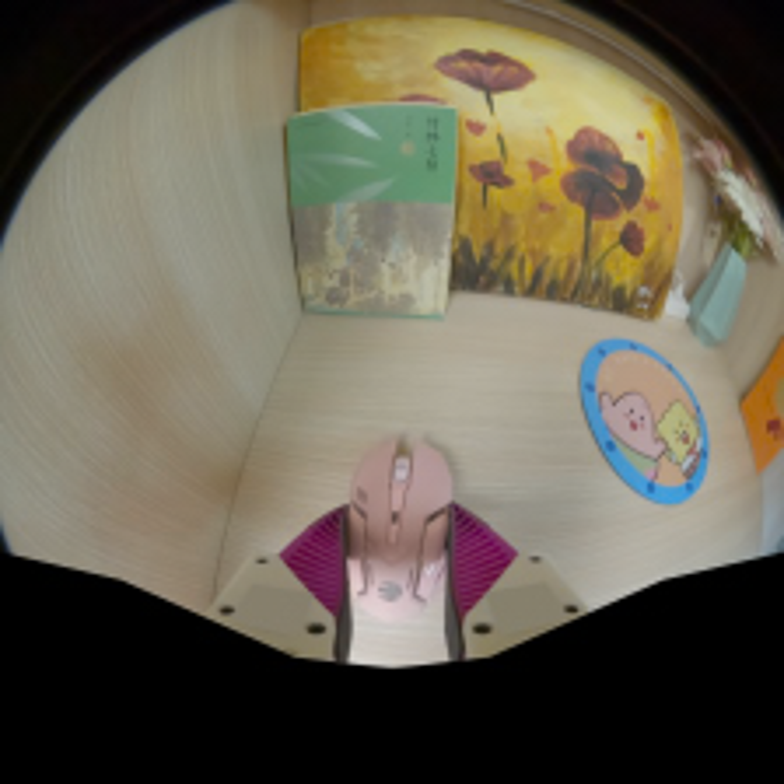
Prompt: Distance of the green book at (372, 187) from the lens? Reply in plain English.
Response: Approximately 0.245 meters.

